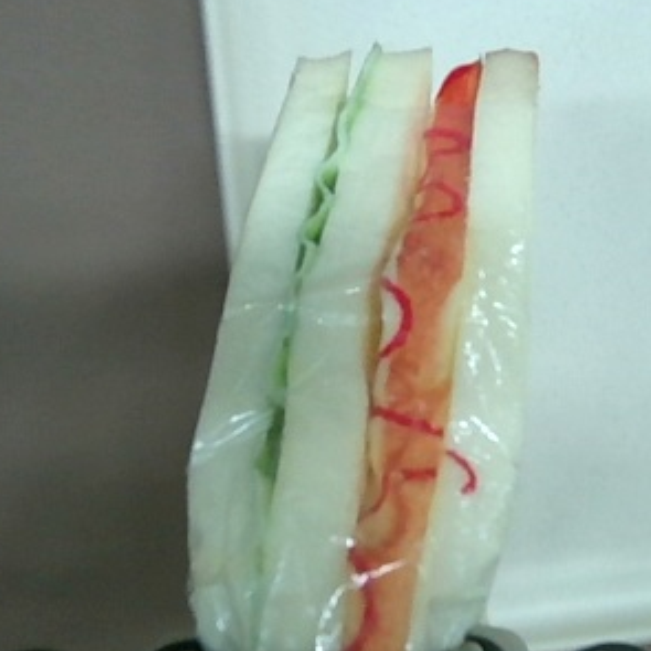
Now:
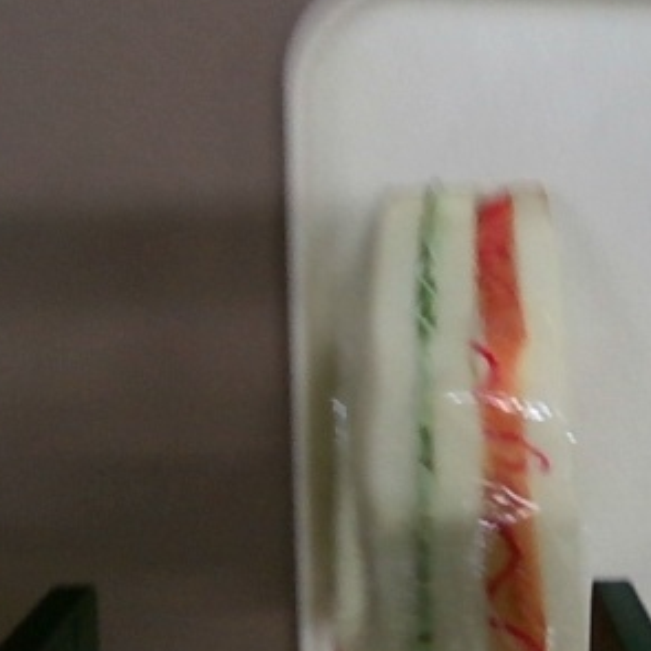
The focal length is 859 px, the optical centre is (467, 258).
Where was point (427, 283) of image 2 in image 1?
moved
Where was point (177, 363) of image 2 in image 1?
[108, 228]
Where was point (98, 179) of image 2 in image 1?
[11, 43]
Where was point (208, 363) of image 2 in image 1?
[140, 226]
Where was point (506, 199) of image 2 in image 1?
moved
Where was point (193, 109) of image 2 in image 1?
out of view
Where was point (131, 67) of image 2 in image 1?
out of view
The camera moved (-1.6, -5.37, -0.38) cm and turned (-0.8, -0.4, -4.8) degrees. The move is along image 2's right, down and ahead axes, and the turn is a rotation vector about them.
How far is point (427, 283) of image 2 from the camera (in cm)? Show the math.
In image 1: it moved, so can't triangulate
Depth ~ 20.2 cm
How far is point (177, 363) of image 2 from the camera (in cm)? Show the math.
In image 1: (108, 228)
Lens distortion: small
Corrected for the turn = (108, 228) rotated by (0.8, 0.4, 4.8) degrees = (119, 186)
Parallax in y = 186 - 363 = -177 px
Pixels from centre = 186 - 258 = -72 px
Depth = (focal length * move down - pixels from centre * move ahead) / parallax = (859 * (-5.37) - (-72) * (-0.38)) / (-177) = (-4612.83 - 27.36) / (-177) = -4640.19 / (-177) = 26.2 cm
